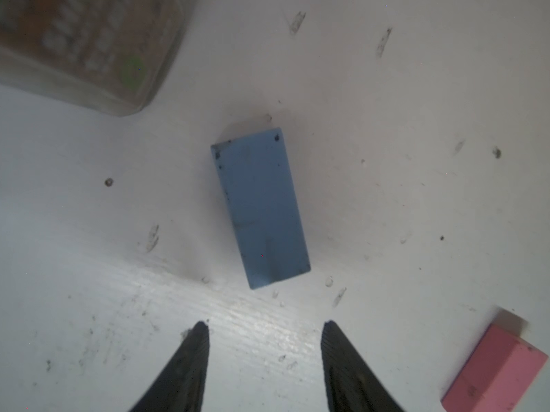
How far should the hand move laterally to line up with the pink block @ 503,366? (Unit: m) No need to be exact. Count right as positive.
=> +0.14
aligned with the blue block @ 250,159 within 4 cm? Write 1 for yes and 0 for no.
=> 0
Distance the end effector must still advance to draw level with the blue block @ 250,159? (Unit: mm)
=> 26
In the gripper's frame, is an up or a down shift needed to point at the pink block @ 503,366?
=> down
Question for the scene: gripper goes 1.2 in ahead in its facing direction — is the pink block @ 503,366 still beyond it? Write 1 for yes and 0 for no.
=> 0
